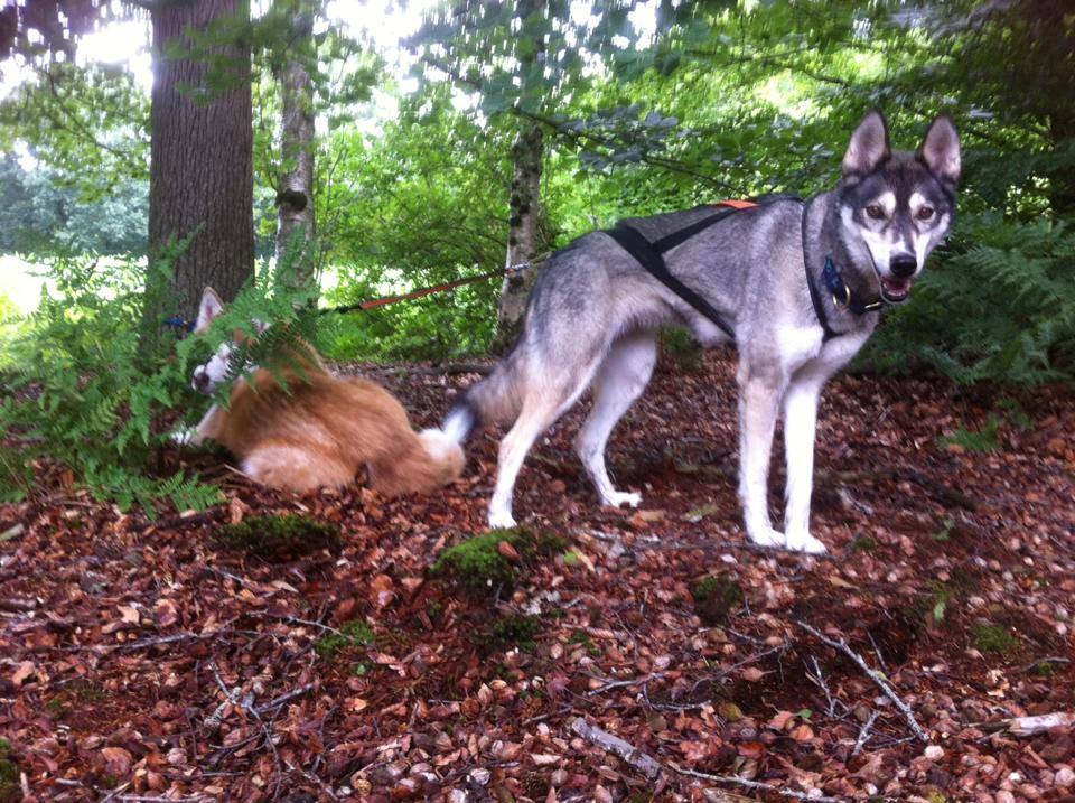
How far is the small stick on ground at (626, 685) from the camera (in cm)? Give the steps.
Edges: (589, 690), (664, 675)
True size ≈ 25.6 cm
Size in pixels = sqrt((664 - 589)^2 + (690 - 675)^2) = 76 px
Focal length ≈ 870 px
Distance = focal length * true size / size in pixels = 870 * 25.6 / 76 = 293.1 cm
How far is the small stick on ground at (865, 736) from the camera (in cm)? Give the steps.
Edges: (874, 710), (855, 756)
True size ≈ 15.1 cm
Size in pixels = sqrt((874 - 855)^2 + (756 - 710)^2) = 50 px
Distance = focal length * true size / size in pixels = 870 * 15.1 / 50 = 262.7 cm
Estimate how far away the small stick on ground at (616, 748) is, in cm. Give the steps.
Edges: (572, 722), (661, 774)
True size ≈ 30.9 cm
Size in pixels = sqrt((661 - 572)^2 + (774 - 722)^2) = 103 px
Distance = focal length * true size / size in pixels = 870 * 30.9 / 103 = 261.0 cm
